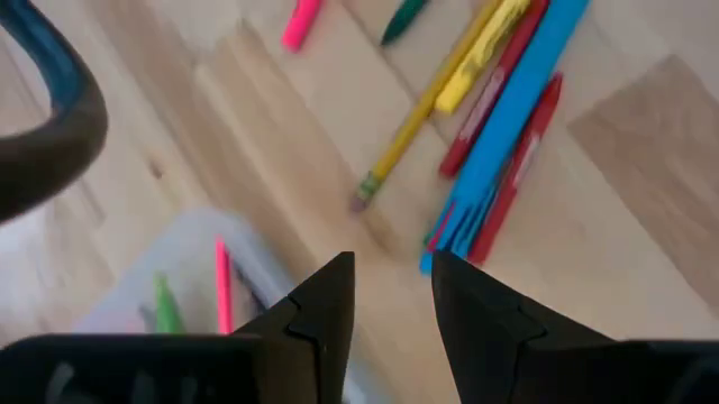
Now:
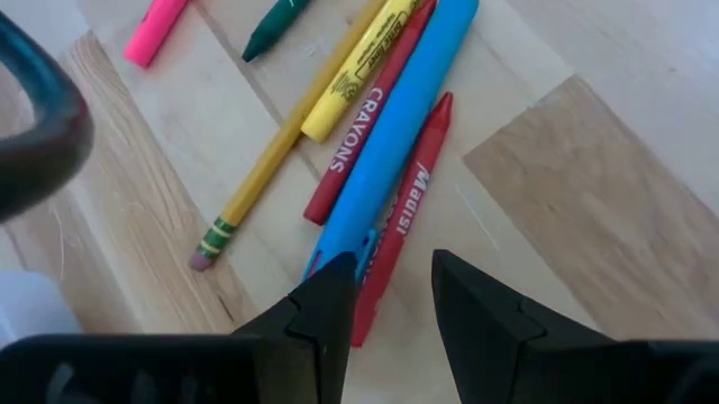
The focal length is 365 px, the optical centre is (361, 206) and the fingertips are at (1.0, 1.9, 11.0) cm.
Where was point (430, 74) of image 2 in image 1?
[544, 60]
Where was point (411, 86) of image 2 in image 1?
[530, 71]
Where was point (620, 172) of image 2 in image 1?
[704, 138]
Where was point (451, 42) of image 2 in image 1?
[566, 31]
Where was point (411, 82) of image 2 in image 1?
[528, 67]
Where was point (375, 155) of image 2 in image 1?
[499, 127]
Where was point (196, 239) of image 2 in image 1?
[351, 189]
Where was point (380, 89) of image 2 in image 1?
[502, 69]
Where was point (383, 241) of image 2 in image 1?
[501, 193]
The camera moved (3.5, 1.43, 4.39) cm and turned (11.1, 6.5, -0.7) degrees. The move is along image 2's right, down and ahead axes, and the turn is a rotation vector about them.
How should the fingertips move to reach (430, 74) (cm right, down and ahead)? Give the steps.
In image 1: (544, 60)
Lens distortion: small
Without the rotation = (544, 60) rotated by (-11.1, -6.5, 0.7) degrees = (488, 144)
Shift in y = 144 − 74 = 70 px
Pixels from centre = 144 − 206 = -62 px
Depth = (focal length × move down − pixels from centre × move ahead) ÷ shift = (365 × 1.43 − (-62) × 4.39) ÷ 70 = (521.95 − (-272.18)) ÷ 70 = 794.13 ÷ 70 = 11.3 cm
Right of the camera = (x − centre x) × depth ÷ focal length = (430 − 361) × 11.3 ÷ 365 = 2.1 cm
Down from the camera = (y − centre y) × depth ÷ focal length = (74 − 206) × 11.3 ÷ 365 = -4.1 cm
From the fingertips = (right, down, depth) − fingertips = (2.1, -4.1, 11.3) − (1.0, 1.9, 11.0) = (1.1, -6.0, 0.3) cm
Between the fingers? no
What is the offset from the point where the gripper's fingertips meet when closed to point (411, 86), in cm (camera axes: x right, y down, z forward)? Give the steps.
In image 1: (530, 71)
Lens distortion: small
Without the rotation = (530, 71) rotated by (-11.1, -6.5, 0.7) degrees = (476, 153)
Shift in y = 153 − 86 = 67 px
Pixels from centre = 153 − 206 = -53 px
Depth = (focal length × move down − pixels from centre × move ahead) ÷ shift = (365 × 1.43 − (-53) × 4.39) ÷ 67 = (521.95 − (-232.67)) ÷ 67 = 754.62 ÷ 67 = 11.3 cm
Right of the camera = (x − centre x) × depth ÷ focal length = (411 − 361) × 11.3 ÷ 365 = 1.5 cm
Down from the camera = (y − centre y) × depth ÷ focal length = (86 − 206) × 11.3 ÷ 365 = -3.7 cm
From the fingertips = (right, down, depth) − fingertips = (1.5, -3.7, 11.3) − (1.0, 1.9, 11.0) = (0.5, -5.6, 0.3) cm
Between the fingers? no
